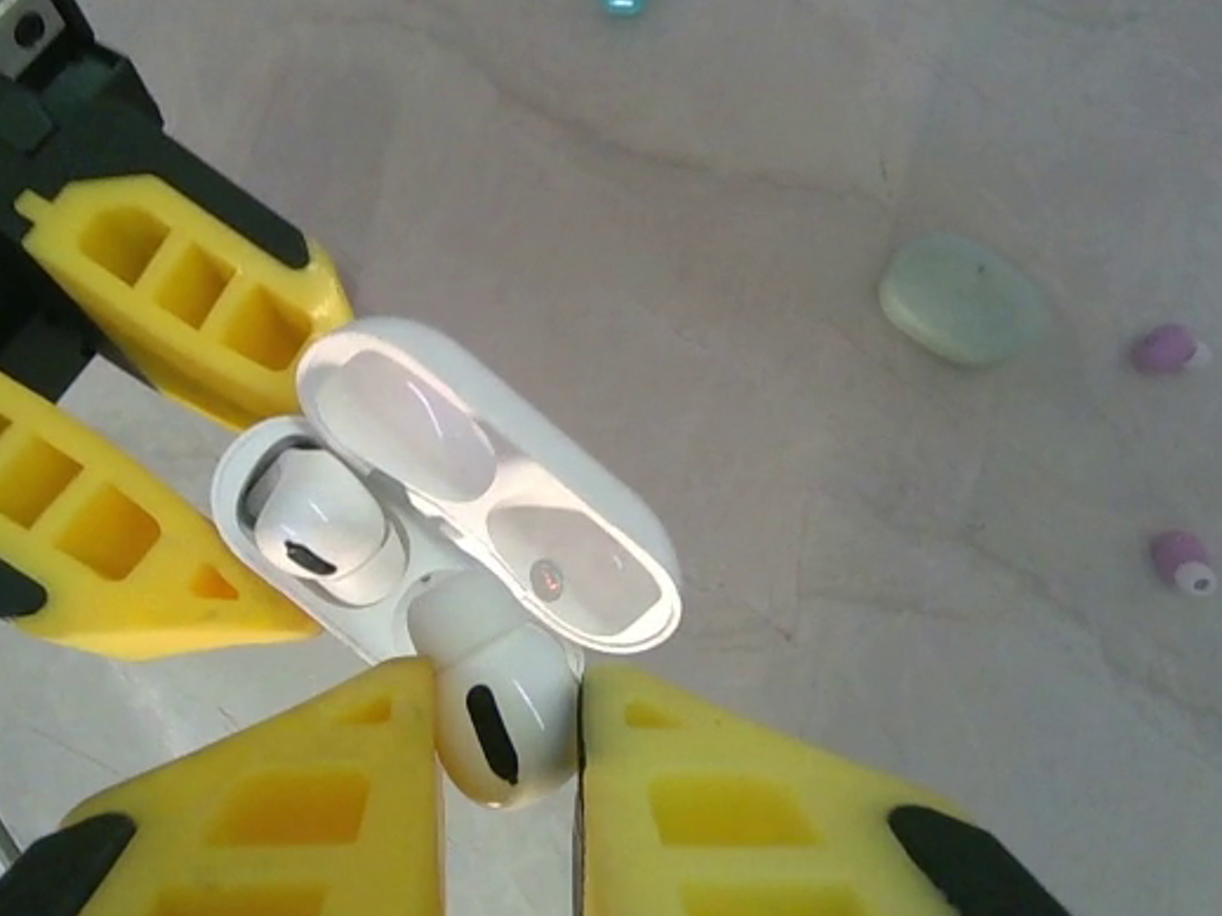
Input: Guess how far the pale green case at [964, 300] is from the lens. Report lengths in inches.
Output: approx. 14.0 inches
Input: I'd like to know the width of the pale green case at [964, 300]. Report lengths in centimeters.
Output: approx. 6.1 centimeters
